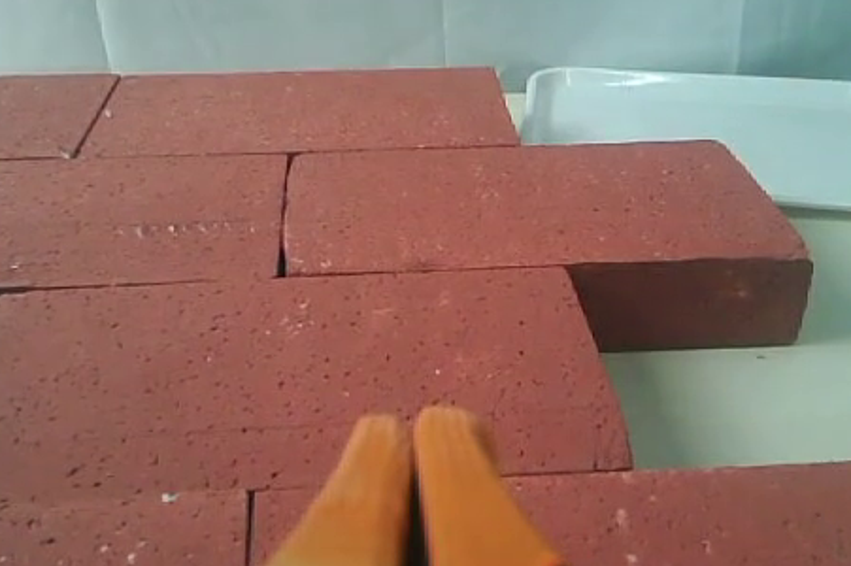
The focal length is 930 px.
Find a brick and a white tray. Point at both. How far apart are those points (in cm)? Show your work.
Brick: pixel (682, 257), depth ≈ 40.9 cm
White tray: pixel (825, 144), depth ≈ 61.9 cm
Offset in the image plane ≈ 16.8 cm
Depth offset = 61.9 − 40.9 = 21.0 cm
Total distance = √(offset in the image plane² + depth offset²) = √(16.8² + 21.0²) = 26.9 cm
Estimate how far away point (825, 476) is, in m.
0.303
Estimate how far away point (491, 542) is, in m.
0.086
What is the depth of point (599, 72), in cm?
71.3
